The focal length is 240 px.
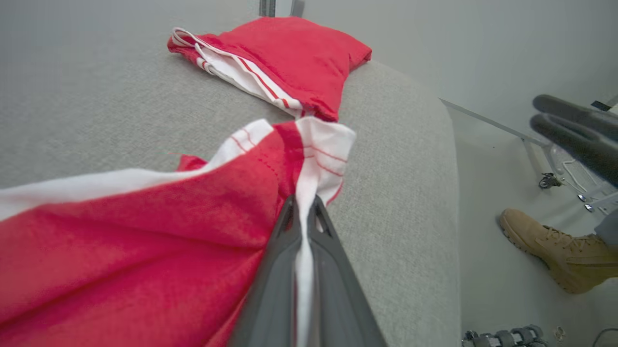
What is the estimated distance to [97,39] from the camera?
250 mm

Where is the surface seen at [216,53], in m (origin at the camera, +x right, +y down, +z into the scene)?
(-0.091, -0.130, 0.233)

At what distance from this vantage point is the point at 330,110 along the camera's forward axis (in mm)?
220

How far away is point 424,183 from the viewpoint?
24.7 centimetres

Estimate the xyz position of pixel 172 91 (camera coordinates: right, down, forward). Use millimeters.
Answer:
(-123, -85, 213)

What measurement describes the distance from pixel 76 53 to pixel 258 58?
0.181m

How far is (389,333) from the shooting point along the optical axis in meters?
0.144

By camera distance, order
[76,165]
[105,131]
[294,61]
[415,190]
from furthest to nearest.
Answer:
[294,61] > [415,190] > [105,131] > [76,165]

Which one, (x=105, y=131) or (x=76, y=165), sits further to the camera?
(x=105, y=131)

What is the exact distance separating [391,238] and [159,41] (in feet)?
1.078

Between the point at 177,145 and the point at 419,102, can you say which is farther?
the point at 419,102

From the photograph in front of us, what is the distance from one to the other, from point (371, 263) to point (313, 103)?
5.60 inches

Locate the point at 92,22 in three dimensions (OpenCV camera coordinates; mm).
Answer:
(-267, -201, 278)

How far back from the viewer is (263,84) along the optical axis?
22.5 cm

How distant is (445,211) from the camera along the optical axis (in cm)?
23.8

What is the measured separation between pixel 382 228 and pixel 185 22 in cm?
37.3

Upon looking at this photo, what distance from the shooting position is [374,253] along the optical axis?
174 mm

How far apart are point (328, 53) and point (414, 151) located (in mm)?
153

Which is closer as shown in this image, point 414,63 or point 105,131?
point 105,131

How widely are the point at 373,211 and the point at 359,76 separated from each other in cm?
23.4

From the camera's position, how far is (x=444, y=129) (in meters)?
0.348

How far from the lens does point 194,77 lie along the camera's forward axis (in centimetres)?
23.5

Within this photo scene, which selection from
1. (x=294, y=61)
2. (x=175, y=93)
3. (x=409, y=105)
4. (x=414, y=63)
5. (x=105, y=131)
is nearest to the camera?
(x=105, y=131)
